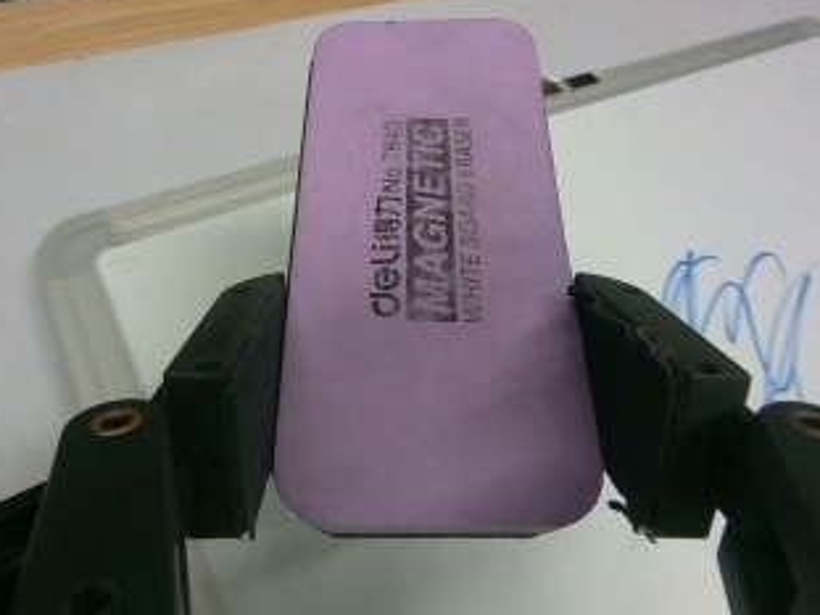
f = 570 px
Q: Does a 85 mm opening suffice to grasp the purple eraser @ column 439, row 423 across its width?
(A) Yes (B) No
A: (A)
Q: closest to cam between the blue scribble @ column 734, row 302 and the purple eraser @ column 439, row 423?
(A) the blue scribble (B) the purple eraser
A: (B)
